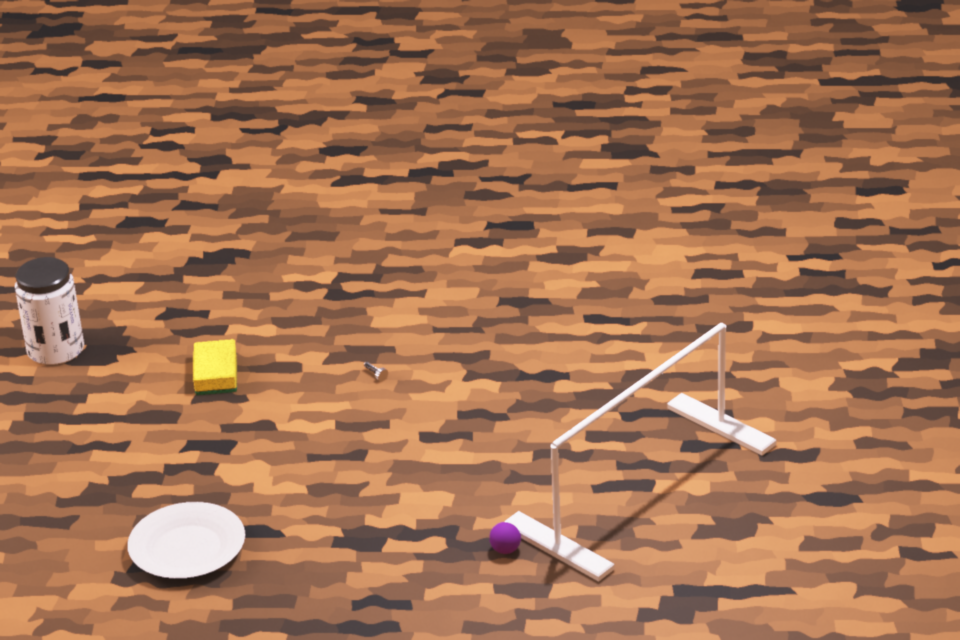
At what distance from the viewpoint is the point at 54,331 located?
3488mm

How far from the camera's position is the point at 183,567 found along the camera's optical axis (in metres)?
3.15

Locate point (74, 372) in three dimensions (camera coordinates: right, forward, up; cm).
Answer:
(-56.5, 350.9, -7.3)

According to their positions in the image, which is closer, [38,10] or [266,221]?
[266,221]

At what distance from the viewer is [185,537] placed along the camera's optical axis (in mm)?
3197

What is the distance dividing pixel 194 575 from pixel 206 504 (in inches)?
5.46

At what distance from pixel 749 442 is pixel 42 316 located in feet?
3.24

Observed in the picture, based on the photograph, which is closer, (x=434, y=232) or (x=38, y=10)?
(x=434, y=232)

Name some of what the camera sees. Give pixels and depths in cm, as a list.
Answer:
- plate (186, 539): 319.3 cm
- sponge (215, 367): 345.4 cm

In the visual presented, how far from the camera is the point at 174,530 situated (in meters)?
3.21

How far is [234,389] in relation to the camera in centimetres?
345.0

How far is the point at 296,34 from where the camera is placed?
14.071ft

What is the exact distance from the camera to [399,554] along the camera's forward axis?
3156 millimetres

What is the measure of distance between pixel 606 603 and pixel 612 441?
1.054 feet

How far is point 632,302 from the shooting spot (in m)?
3.59

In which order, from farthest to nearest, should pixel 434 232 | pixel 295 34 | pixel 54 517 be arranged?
pixel 295 34, pixel 434 232, pixel 54 517

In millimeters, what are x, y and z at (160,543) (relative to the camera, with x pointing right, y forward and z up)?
(-405, 3189, -283)

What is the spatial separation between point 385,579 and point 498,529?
6.03 inches
